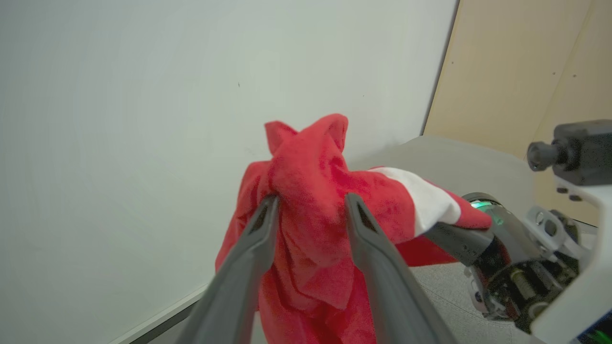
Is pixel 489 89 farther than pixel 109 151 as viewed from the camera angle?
Yes

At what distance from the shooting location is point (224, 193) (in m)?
0.60

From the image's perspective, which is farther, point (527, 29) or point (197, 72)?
point (527, 29)

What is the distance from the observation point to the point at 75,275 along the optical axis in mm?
410

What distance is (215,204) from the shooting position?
59.4cm

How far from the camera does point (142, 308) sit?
536mm

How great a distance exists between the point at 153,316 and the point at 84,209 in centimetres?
33.7

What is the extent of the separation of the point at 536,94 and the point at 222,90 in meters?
1.38

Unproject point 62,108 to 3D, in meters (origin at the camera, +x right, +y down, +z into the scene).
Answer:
(-0.366, -0.112, 0.329)

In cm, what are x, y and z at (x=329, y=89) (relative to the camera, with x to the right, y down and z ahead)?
(7.6, -30.7, 76.6)

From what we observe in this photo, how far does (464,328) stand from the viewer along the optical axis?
367mm

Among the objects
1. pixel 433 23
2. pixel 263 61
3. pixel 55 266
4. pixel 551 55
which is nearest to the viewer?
pixel 55 266

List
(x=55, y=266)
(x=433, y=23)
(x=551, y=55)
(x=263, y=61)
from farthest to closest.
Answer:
(x=433, y=23), (x=551, y=55), (x=263, y=61), (x=55, y=266)

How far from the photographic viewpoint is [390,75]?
103.1 cm

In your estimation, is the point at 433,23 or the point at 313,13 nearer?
the point at 313,13

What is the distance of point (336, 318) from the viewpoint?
0.14m

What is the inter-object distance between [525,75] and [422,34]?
1.722 feet

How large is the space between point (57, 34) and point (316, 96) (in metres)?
0.58

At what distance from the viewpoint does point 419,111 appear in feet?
4.80

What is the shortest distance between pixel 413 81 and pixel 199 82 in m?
1.16

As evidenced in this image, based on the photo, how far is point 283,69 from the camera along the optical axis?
1.991 ft

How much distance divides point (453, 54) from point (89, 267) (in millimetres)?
1685

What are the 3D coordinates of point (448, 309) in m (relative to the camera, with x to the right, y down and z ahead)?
(0.239, 0.214, 0.383)
